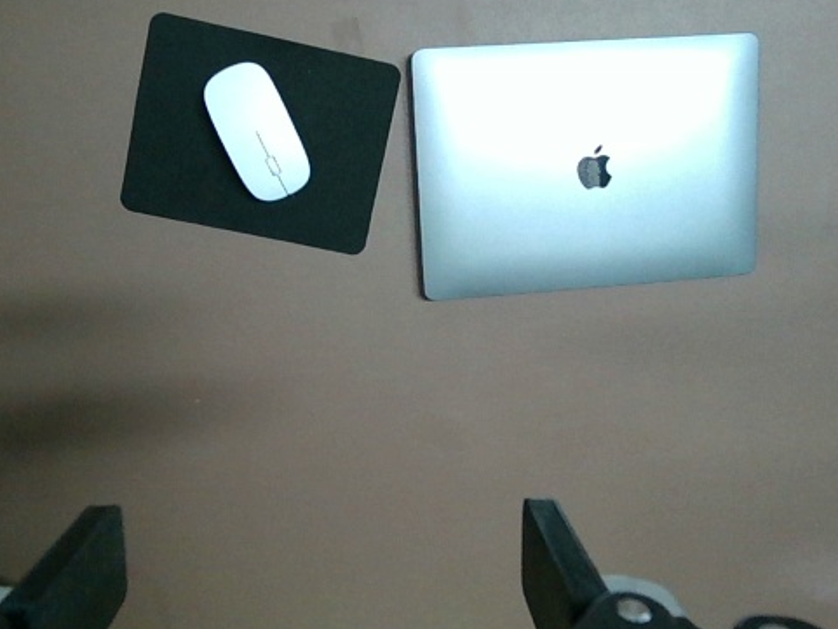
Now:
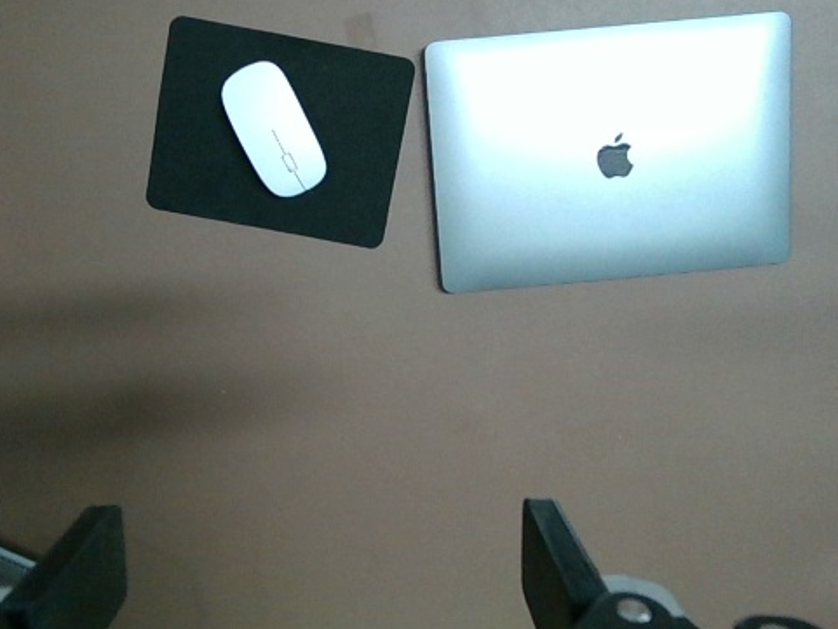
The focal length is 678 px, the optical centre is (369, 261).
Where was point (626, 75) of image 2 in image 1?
[605, 89]
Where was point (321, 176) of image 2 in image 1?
[304, 181]
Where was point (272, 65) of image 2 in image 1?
[257, 66]
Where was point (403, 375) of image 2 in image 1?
[382, 383]
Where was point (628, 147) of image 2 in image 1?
[607, 158]
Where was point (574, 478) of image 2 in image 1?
[548, 484]
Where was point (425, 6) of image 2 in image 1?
[412, 13]
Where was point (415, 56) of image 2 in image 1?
[401, 63]
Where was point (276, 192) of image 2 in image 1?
[257, 196]
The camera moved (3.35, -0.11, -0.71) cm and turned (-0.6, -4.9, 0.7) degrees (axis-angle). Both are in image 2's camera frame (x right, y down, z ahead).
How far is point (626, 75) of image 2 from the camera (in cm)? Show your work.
Same point in image 1: (605, 89)
Lens distortion: small
Corrected for the turn = (605, 89) rotated by (0.6, 4.9, -0.7) degrees = (671, 72)
Disparity in x = 671 − 626 = 45 px
Pixels from centre = 671 − 369 = 302 px
Depth = (focal length × move right − pixels from centre × move ahead) / disparity = (678 × 3.35 − 302 × (-0.71)) / 45 = (2271.3 − (-214.42)) / 45 = 2485.72 / 45 = 55.2 cm
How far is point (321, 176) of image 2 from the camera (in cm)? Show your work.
Same point in image 1: (304, 181)
Lens distortion: small
Corrected for the turn = (304, 181) rotated by (0.6, 4.9, -0.7) degrees = (361, 175)
Disparity in x = 361 − 321 = 40 px
Pixels from centre = 361 − 369 = -8 px
Depth = (focal length × move right − pixels from centre × move ahead) / disparity = (678 × 3.35 − (-8) × (-0.71)) / 40 = (2271.3 − 5.68) / 40 = 2265.62 / 40 = 56.6 cm
